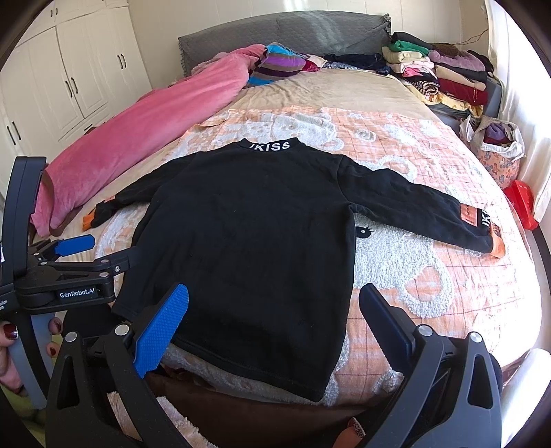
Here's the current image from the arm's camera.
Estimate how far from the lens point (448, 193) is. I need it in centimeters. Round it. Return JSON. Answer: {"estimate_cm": 32}
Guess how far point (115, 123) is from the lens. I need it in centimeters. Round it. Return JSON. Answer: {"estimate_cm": 52}
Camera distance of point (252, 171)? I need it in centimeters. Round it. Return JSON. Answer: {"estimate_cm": 40}
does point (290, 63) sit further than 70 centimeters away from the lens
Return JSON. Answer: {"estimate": true}
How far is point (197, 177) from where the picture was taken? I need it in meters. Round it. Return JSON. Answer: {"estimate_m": 0.40}
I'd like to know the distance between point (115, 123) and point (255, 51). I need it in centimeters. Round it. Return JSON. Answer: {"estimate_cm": 122}
